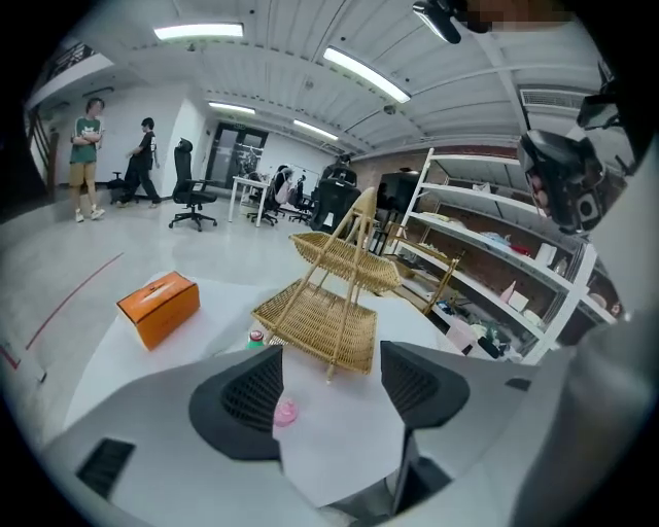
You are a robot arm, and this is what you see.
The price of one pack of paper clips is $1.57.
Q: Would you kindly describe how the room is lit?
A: The room is brightly lit by long fluorescent-style lights on the ceiling.
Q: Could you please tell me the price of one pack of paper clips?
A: It is $1.57.
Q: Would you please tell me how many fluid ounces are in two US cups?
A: There are 16 US fluid ounces in two US cups.
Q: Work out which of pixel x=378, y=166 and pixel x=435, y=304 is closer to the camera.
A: That's pixel x=435, y=304.
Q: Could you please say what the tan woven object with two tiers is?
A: It is a two-tier wicker basket stand.
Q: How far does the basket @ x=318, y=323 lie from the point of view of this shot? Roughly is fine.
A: The basket @ x=318, y=323 sits about 37cm away.
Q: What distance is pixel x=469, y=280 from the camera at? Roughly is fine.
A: Pixel x=469, y=280 sits about 119cm away.
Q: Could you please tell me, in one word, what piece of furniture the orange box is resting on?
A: Table
